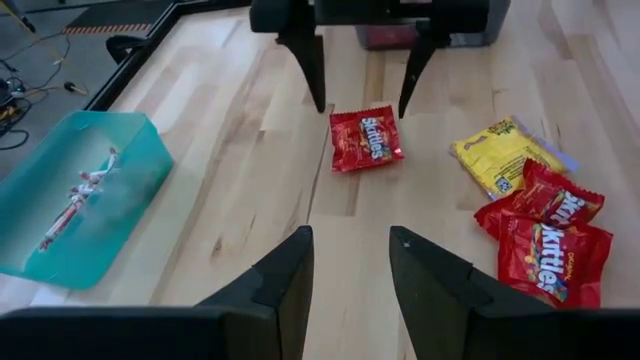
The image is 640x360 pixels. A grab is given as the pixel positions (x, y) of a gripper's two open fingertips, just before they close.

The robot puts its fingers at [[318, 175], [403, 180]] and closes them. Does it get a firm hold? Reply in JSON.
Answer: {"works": false, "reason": "slips"}

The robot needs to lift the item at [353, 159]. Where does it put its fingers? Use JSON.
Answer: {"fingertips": [[323, 149], [407, 135]]}

